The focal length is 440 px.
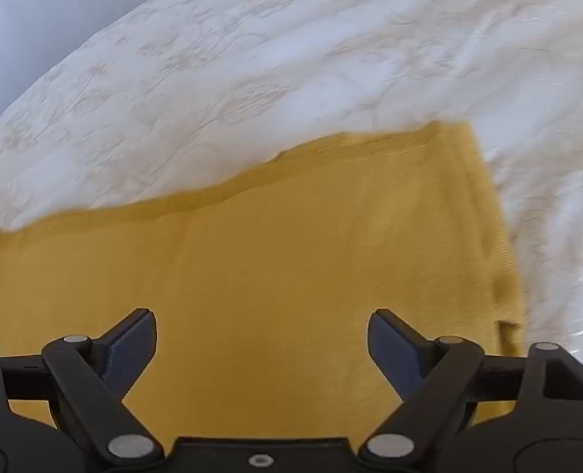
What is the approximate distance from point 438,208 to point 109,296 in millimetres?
213

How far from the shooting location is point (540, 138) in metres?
0.25

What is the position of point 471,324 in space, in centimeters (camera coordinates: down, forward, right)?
(3.9, 18.3, 8.0)

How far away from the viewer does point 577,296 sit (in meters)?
0.18

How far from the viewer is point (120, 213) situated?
1.067 feet

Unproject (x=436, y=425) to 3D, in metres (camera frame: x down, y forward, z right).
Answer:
(0.030, 0.063, 0.023)

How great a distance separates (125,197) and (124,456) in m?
0.32

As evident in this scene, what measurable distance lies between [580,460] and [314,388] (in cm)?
14.9

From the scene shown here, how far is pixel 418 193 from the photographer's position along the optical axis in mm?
242

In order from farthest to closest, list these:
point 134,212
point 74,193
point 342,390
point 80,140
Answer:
point 80,140 > point 74,193 > point 134,212 > point 342,390

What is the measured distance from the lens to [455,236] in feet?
0.71

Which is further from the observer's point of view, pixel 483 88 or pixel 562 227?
pixel 483 88

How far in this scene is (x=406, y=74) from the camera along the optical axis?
323mm

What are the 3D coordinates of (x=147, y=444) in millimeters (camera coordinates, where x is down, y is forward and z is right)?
(31, 57, -20)

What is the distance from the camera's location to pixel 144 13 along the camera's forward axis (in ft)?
2.19

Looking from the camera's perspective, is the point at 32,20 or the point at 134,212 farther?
the point at 32,20

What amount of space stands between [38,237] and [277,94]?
244 mm

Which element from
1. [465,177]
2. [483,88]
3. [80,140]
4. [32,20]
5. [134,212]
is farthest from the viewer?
[32,20]

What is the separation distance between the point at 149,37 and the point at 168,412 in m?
0.56

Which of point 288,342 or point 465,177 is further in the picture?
point 465,177

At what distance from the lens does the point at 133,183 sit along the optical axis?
0.35 m

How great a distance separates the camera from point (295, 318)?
8.61 inches

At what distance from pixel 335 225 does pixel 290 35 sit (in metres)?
0.26
